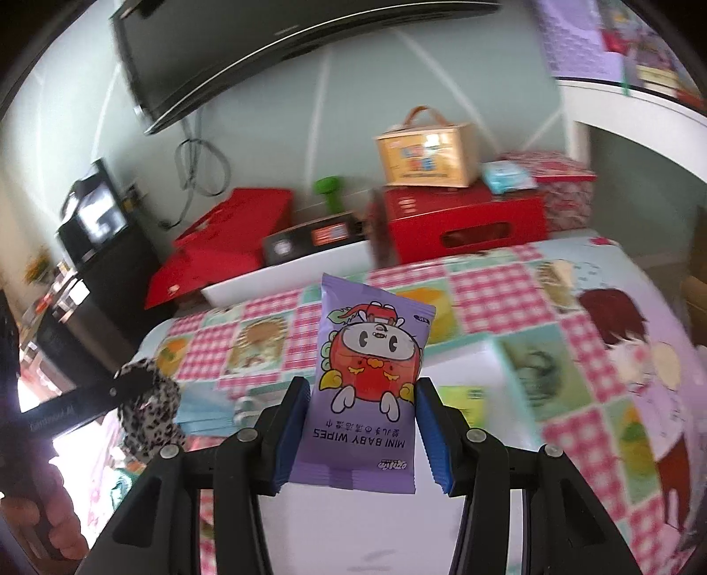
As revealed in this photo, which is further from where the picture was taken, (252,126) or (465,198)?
(252,126)

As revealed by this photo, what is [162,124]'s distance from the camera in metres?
0.426

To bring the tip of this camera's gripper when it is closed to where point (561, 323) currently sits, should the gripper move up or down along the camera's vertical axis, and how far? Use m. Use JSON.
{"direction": "up", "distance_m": 0.023}

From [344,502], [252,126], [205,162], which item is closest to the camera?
[344,502]

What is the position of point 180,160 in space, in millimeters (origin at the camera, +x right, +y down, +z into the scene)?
(-557, -476, 618)

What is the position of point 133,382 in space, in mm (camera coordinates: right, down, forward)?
(-158, 50, 138)

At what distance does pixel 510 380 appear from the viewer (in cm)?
22.3

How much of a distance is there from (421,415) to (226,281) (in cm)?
56.0

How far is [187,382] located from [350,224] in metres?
0.408

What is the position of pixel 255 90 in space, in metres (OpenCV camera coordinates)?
(-0.272, -0.584, 0.501)

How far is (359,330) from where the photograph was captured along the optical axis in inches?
4.50

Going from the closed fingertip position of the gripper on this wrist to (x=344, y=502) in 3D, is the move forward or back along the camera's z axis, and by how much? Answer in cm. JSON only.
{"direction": "forward", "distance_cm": 7.6}

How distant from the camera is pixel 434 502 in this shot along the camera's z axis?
18.3cm

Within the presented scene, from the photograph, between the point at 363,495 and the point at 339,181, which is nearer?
the point at 363,495

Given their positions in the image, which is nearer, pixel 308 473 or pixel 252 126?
pixel 308 473

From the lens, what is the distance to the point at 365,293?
0.408ft

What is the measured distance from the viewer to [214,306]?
0.597m

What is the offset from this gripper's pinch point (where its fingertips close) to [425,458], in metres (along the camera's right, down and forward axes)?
(0.060, 0.097, 0.088)

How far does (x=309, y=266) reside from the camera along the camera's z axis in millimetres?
504

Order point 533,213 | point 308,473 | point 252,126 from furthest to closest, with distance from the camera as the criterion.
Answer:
point 252,126, point 533,213, point 308,473

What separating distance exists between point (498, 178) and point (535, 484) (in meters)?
0.554

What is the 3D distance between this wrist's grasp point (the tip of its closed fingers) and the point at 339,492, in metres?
0.158

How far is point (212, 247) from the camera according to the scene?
510 mm

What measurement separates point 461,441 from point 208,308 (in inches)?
32.76

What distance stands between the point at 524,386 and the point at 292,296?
38.3 cm

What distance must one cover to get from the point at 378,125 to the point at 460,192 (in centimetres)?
28.1

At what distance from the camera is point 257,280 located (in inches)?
21.02
